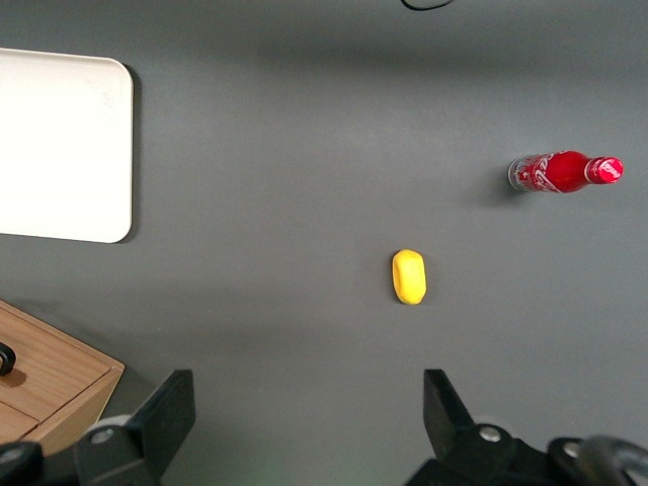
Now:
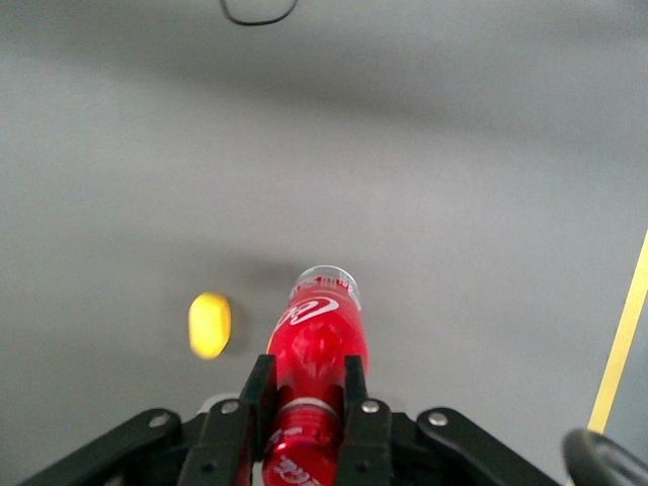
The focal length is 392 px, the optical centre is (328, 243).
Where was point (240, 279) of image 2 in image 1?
[427, 234]
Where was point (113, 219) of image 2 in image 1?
[311, 193]
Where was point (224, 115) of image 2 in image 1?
[406, 90]
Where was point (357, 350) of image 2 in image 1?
moved
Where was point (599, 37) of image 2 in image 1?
out of view
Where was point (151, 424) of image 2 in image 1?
on the gripper
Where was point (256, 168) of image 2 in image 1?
[437, 133]
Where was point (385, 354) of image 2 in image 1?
[557, 284]
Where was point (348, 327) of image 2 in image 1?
moved
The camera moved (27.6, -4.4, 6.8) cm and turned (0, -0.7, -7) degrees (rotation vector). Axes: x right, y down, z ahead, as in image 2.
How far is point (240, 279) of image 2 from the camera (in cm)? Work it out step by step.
Match in image 1: (427, 234)
Lens distortion: small
Corrected for the turn = (427, 234) rotated by (0, 0.7, 7) degrees = (432, 246)
Parallax in x = 432 − 240 = 192 px
Pixels from centre = 432 − 328 = 104 px
Depth = (focal length × move right − pixels from centre × move ahead) / parallax = (392 × 27.6 − 104 × 6.8) / 192 = (10819.2 − 707.2) / 192 = 10112 / 192 = 52.7 cm
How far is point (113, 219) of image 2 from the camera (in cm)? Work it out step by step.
Match in image 1: (311, 193)
Lens distortion: small
Corrected for the turn = (311, 193) rotated by (0, 0.7, 7) degrees = (322, 192)
Parallax in x = 322 − 113 = 209 px
Pixels from centre = 322 − 328 = -6 px
Depth = (focal length × move right − pixels from centre × move ahead) / parallax = (392 × 27.6 − (-6) × 6.8) / 209 = (10819.2 − (-40.8)) / 209 = 10860 / 209 = 52.0 cm
